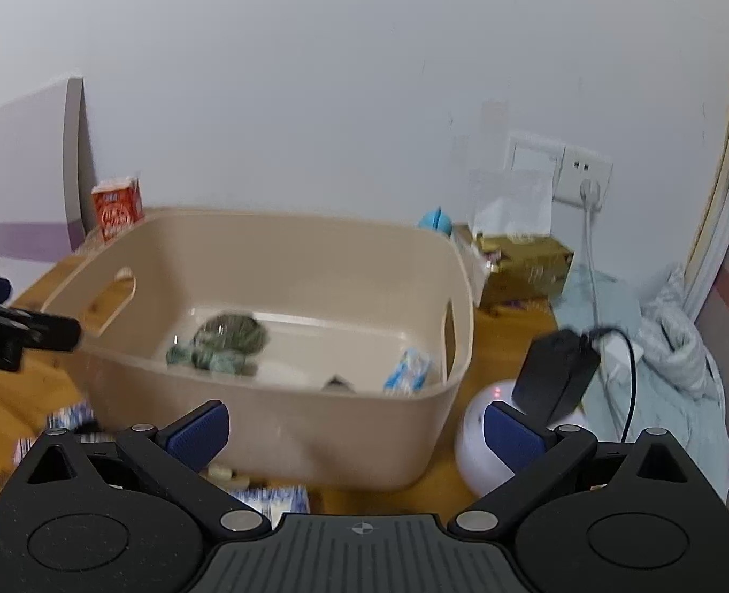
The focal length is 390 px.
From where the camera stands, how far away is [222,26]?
496 mm

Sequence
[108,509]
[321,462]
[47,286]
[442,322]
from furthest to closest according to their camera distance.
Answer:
[47,286] > [442,322] > [321,462] > [108,509]

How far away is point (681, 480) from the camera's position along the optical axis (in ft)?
0.196

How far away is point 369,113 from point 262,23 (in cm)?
22.3

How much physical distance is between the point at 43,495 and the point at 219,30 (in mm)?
666

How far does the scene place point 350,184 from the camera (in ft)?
2.016

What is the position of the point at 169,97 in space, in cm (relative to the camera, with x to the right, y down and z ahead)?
(-33.3, -34.7, 57.1)

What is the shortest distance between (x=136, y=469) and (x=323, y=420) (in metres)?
0.132

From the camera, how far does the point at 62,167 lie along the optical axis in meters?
0.580

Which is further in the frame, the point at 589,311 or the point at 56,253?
the point at 56,253

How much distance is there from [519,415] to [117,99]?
2.633ft

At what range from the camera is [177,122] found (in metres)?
0.596

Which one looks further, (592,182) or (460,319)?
(592,182)

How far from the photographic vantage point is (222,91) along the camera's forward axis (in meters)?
0.558

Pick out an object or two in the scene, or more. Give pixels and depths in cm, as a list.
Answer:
- blue-and-white packet (408, 370): 29.2 cm
- gold box (526, 268): 43.6 cm
- green packets (221, 343): 33.7 cm
- black adapter (558, 375): 24.3 cm

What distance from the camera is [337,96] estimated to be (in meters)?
0.542

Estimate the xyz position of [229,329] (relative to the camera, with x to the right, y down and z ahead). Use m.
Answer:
(-0.124, 0.029, 0.351)

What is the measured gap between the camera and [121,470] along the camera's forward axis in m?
0.074
